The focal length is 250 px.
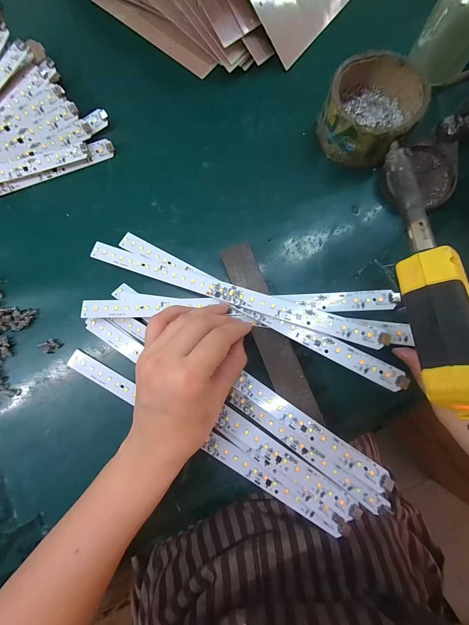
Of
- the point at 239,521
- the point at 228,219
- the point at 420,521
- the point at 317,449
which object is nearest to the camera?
the point at 317,449

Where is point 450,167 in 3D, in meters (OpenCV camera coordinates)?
(0.211, -0.142, 0.240)

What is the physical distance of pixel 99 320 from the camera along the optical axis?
0.243 meters

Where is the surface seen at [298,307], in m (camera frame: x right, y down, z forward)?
(0.056, -0.004, 0.214)

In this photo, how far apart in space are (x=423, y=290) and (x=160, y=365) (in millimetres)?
161

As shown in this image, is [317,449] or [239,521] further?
[239,521]

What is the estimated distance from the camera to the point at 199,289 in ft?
0.760

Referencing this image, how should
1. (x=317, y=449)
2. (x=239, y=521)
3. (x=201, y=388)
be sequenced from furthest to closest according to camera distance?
(x=239, y=521), (x=317, y=449), (x=201, y=388)

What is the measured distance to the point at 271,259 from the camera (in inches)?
9.80

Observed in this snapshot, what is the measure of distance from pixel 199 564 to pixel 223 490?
0.144 metres

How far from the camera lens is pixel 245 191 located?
0.260 m

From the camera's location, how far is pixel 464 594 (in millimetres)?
536

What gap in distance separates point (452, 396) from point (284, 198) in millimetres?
219

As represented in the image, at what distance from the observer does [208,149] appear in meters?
0.268

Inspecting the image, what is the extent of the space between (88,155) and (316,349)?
0.308 m

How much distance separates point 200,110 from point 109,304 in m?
0.239

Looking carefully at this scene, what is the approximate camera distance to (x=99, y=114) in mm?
265

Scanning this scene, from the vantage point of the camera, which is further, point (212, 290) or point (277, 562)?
point (277, 562)

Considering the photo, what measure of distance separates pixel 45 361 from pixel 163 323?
14.4 cm

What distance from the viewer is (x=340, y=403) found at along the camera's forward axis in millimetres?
231

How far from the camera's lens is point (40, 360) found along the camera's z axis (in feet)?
0.791

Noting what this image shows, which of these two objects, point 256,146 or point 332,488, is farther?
point 256,146

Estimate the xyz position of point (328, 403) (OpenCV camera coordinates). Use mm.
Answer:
(89, 86, 230)
